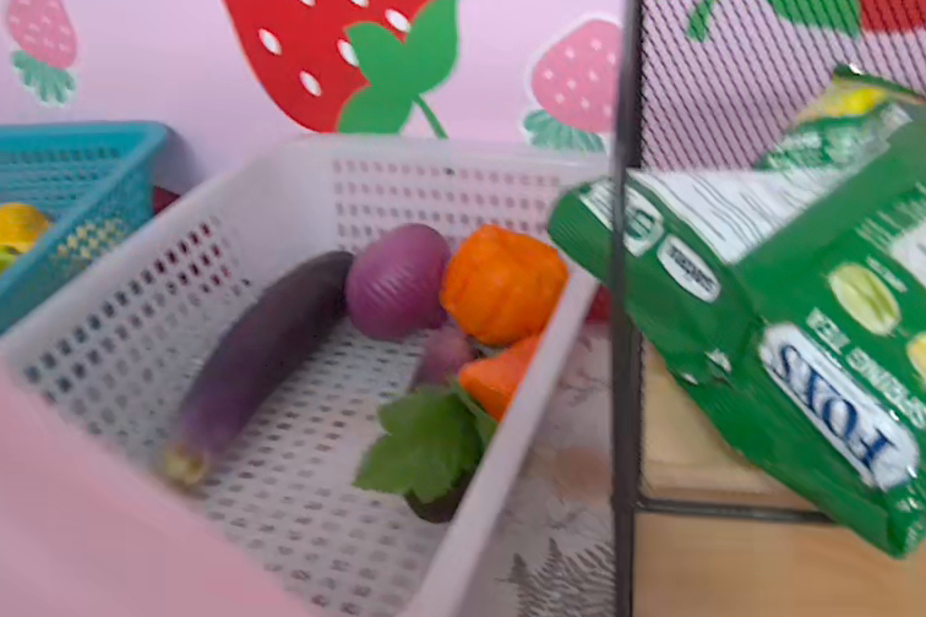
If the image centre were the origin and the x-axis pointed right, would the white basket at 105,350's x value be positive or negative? negative
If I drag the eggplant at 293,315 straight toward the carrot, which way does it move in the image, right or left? right
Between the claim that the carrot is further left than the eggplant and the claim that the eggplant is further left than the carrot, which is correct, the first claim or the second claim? the second claim
